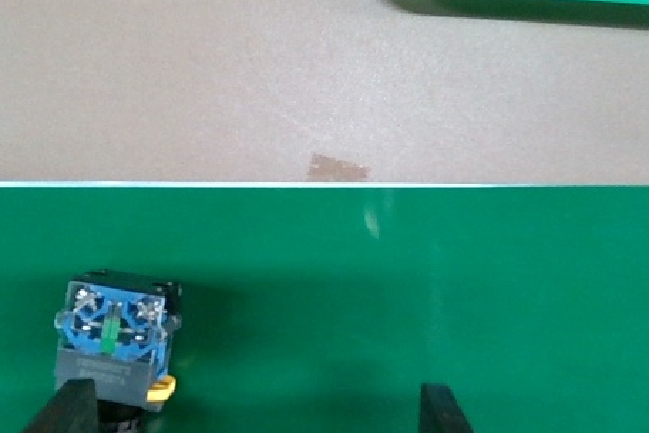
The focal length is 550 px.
1. am i left of the push button switch at (114, 339)
A. No
B. Yes
A
2. What depth would a depth sensor at the camera report for the push button switch at (114, 339)?
A. 7.2 inches
B. 66.3 inches
C. 15.1 inches
D. 31.6 inches
A
3. Seen from my wrist camera, is the push button switch at (114, 339) above or below my line, and how far?
up: 0.4 inches
